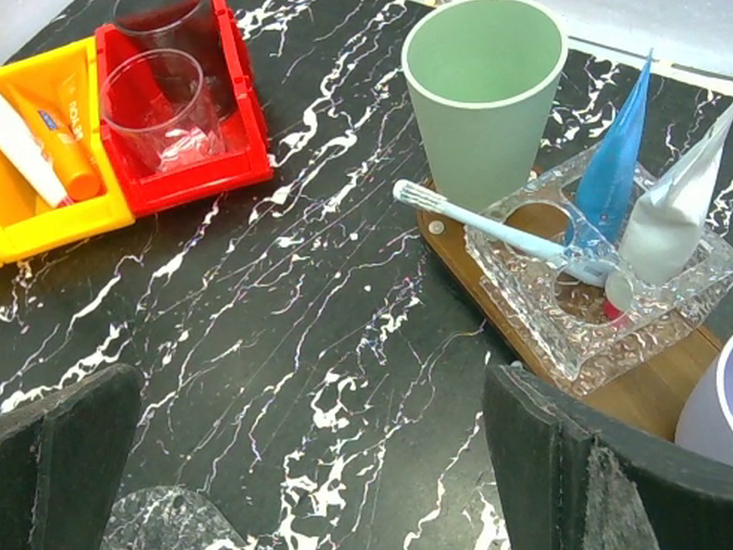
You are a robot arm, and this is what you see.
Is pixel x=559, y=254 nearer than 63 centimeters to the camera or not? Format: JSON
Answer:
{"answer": true}
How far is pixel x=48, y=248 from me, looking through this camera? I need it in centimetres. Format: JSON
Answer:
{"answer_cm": 47.7}
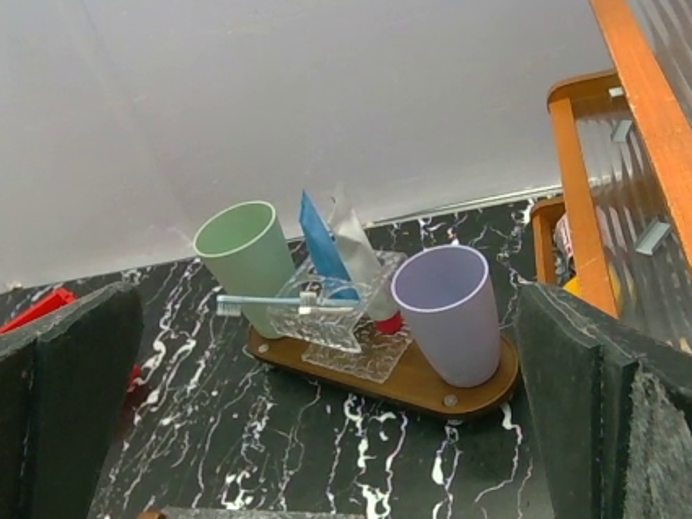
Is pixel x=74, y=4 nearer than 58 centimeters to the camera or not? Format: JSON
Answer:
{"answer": false}
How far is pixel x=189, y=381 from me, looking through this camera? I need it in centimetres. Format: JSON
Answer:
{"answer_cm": 72.1}
